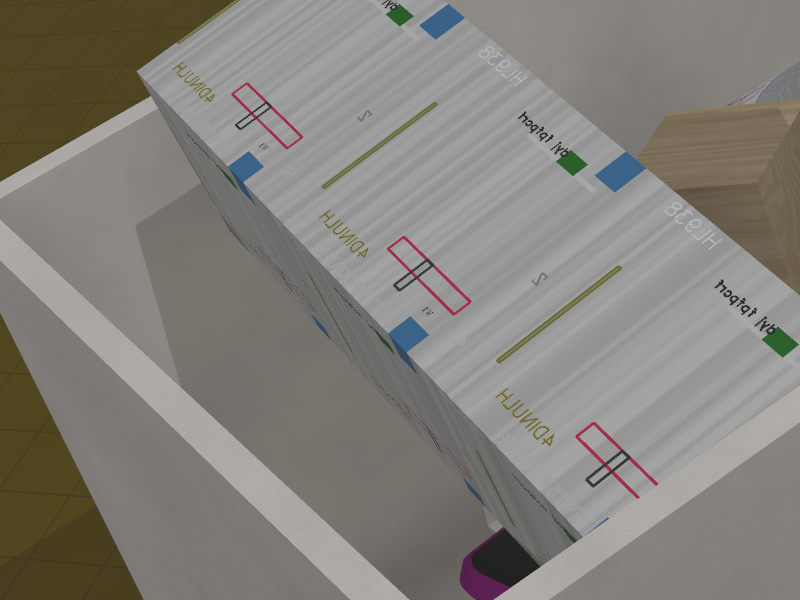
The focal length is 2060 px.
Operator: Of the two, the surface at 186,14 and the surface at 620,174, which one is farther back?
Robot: The surface at 186,14
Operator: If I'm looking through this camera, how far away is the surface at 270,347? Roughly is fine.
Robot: 665mm
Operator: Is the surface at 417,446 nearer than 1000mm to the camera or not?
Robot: Yes
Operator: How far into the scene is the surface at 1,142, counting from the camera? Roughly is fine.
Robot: 1092mm
